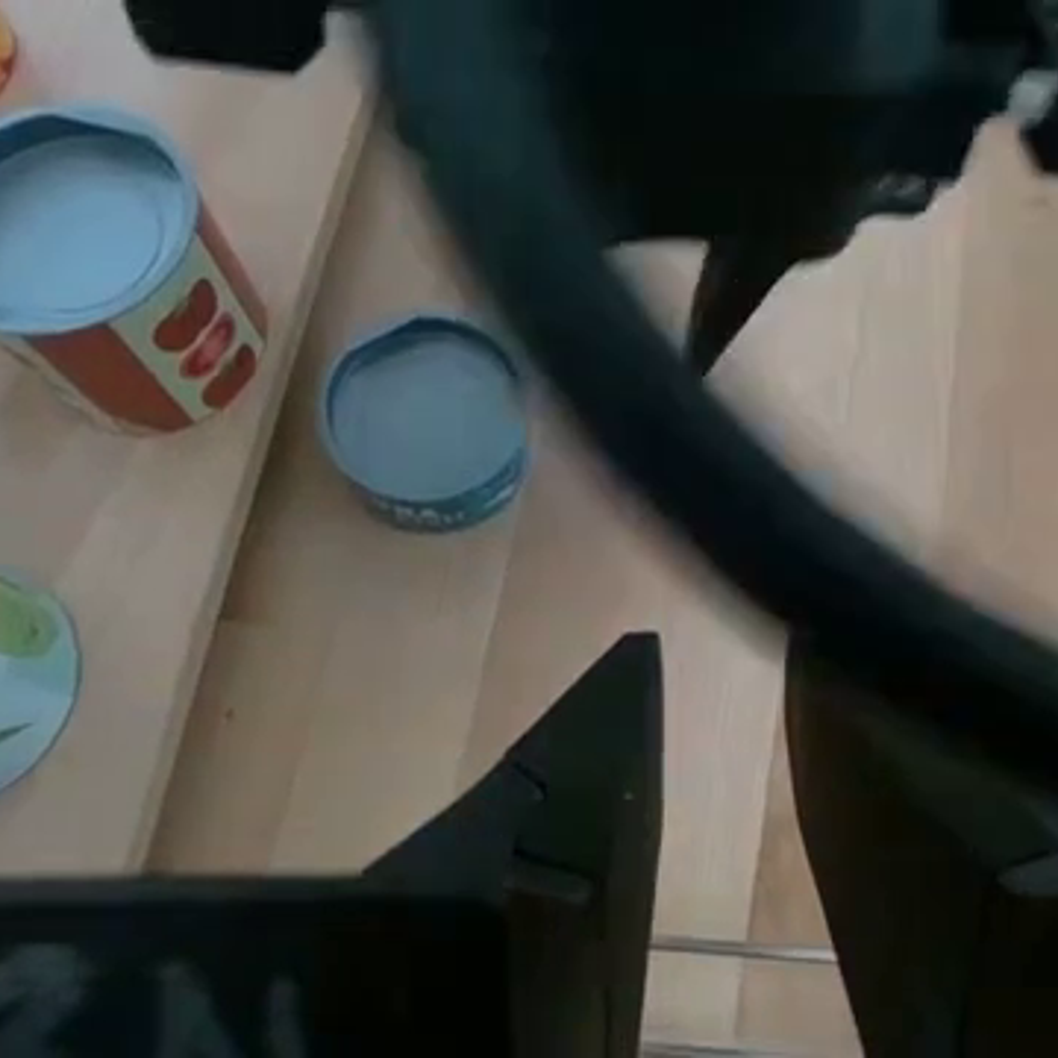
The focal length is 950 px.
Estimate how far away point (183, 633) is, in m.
0.249
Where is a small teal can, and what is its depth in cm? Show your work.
Pixel: (424, 395)
Opposite edges: (423, 315), (423, 530)
Span in the image = 530 − 315 = 215 px
Physical span ≈ 6.8 cm
Distance = focal length × physical span ÷ span in the image = 950 × 6.8 ÷ 215 = 30.0 cm
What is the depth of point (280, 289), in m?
0.282
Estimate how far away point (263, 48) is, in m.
0.150
